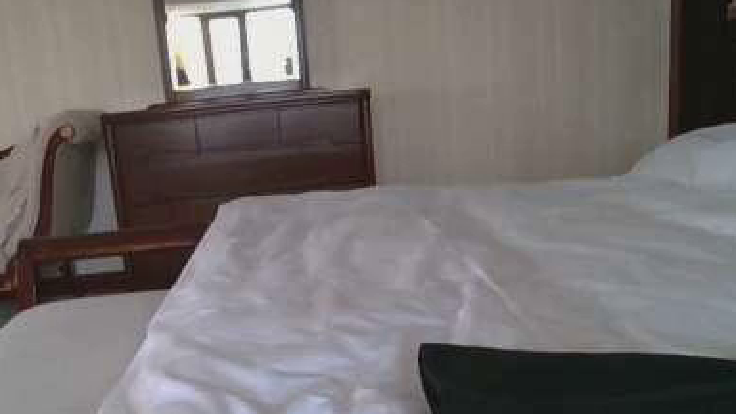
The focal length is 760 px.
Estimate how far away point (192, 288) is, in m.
1.124
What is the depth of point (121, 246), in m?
1.832
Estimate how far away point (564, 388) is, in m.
0.540
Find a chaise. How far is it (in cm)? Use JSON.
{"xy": [25, 200], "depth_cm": 309.8}
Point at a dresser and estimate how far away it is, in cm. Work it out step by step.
Location: (183, 160)
Endpoints: (111, 171), (370, 144)
Size in the image = √((370 - 111)² + (171 - 144)²) = 260 px
True size ≈ 113.7 cm
Distance = focal length × true size / size in the image = 760 × 113.7 / 260 = 332.4 cm
